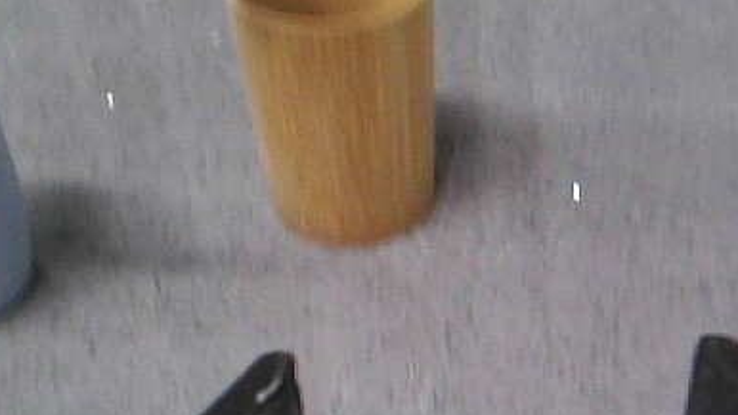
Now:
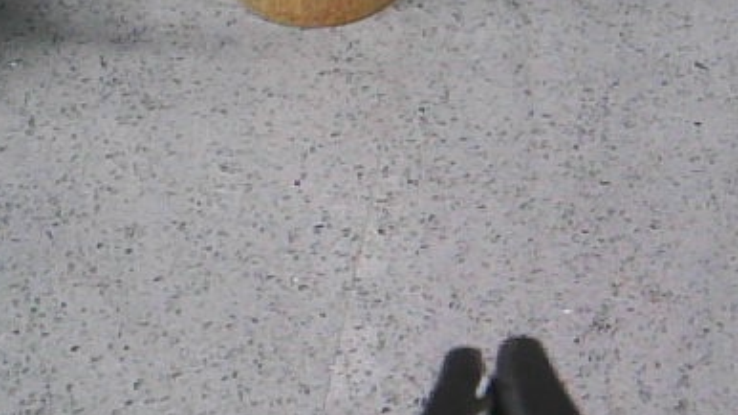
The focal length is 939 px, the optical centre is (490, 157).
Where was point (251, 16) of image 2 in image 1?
[293, 238]
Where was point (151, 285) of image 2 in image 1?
out of view
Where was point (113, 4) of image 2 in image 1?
[168, 230]
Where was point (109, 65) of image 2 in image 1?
[164, 289]
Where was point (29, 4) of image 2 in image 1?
[92, 231]
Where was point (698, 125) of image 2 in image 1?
hidden
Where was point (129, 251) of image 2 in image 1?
out of view
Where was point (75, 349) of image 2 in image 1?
out of view
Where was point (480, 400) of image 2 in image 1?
on the gripper
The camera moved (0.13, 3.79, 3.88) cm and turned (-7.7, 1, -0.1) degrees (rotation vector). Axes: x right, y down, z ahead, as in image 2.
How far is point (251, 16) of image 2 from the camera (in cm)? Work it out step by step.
Same point in image 1: (293, 238)
Lens distortion: small
With the camera's turn undone = (293, 238) rotated by (7.7, -1, 0.1) degrees = (276, 111)
Parallax in y = 111 - 16 = 95 px
Pixels from centre = 111 - 157 = -46 px
Depth = (focal length · move down - pixels from centre · move ahead) / parallax = (939 · 3.79 - (-46) · 3.88) / 95 = (3558.81 - (-178.48)) / 95 = 3737.29 / 95 = 39.3 cm
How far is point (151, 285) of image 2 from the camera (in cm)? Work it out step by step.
Same point in image 1: out of view, so can't triangulate
Depth by eye ≈ 31.1 cm
